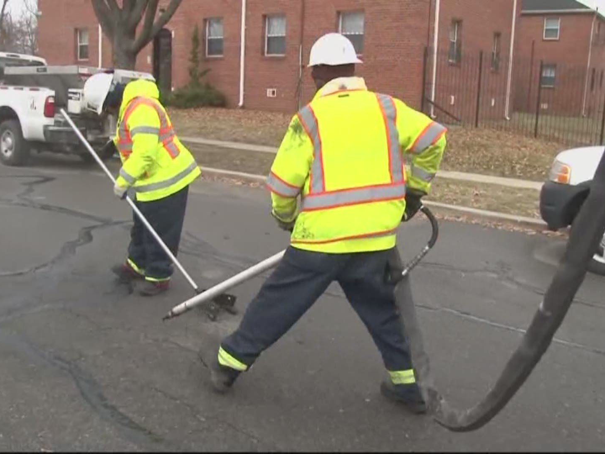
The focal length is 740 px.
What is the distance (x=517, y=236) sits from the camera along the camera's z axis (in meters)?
8.98

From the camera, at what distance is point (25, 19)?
5408cm

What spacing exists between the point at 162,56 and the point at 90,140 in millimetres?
16706

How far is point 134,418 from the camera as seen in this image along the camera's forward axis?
3.64 m

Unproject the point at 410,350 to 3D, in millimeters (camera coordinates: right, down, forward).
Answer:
(548, 628, 3766)

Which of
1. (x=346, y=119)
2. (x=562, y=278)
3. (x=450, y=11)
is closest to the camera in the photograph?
(x=562, y=278)

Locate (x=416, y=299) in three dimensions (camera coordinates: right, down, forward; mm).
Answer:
(924, 590, 6044)

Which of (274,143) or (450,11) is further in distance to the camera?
(450,11)

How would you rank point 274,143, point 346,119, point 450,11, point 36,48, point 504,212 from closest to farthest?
point 346,119 < point 504,212 < point 274,143 < point 450,11 < point 36,48

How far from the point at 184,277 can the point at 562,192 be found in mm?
3929

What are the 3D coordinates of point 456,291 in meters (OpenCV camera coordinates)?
(1.32, 0.55, 6.40)

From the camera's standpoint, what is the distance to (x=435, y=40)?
2258 centimetres

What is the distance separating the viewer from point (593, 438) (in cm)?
346

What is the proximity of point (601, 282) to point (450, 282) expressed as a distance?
4.89 ft

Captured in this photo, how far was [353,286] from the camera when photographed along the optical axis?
3.71 m

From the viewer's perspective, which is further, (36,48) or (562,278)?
(36,48)

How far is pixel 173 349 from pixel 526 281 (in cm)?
364

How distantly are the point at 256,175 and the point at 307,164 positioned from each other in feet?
30.6

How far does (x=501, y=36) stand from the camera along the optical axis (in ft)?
91.0

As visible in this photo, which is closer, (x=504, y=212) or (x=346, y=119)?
(x=346, y=119)

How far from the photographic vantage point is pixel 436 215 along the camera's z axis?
10.0 m

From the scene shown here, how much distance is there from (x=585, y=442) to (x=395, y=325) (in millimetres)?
1304

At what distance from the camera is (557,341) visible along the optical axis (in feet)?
17.0
